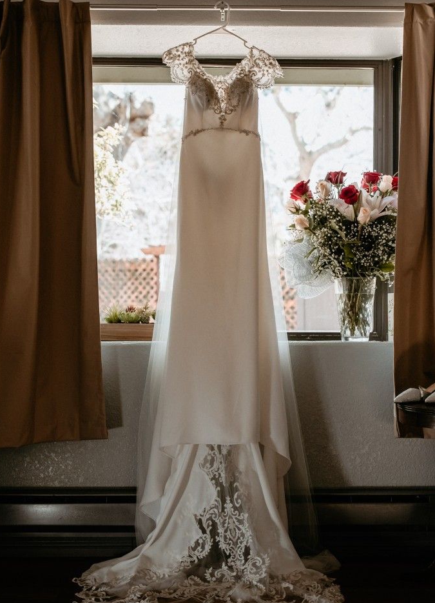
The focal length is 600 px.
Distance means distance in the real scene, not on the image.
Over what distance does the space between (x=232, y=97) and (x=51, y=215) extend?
869mm

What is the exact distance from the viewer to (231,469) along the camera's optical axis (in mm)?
2134

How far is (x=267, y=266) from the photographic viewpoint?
2.21 meters

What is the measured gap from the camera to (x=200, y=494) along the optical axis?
82.8 inches

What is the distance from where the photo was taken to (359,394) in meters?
2.46

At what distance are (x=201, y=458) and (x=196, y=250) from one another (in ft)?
2.45

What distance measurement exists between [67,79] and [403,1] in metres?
1.44

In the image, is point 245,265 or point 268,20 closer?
point 245,265

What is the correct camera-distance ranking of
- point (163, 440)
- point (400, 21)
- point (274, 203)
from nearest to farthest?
point (163, 440) → point (400, 21) → point (274, 203)

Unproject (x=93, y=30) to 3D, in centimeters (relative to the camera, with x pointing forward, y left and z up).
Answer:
(264, 53, 117)

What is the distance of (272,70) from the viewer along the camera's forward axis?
88.2 inches

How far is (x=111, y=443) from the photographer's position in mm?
2480

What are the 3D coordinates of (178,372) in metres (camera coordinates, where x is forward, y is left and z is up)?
(2.13, 0.14, -0.26)

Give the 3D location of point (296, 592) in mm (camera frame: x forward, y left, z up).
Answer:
(1963, -267, -980)

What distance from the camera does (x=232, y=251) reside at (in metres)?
2.18

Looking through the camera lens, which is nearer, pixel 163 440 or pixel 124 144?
pixel 163 440

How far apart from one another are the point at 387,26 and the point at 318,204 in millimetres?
835

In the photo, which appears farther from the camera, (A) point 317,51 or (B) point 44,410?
(A) point 317,51

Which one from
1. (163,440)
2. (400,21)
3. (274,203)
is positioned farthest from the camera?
(274,203)

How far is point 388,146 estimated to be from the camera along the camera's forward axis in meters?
2.89

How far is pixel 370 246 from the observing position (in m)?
2.47

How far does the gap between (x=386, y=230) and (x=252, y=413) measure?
98 cm

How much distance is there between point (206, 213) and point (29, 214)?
72 centimetres
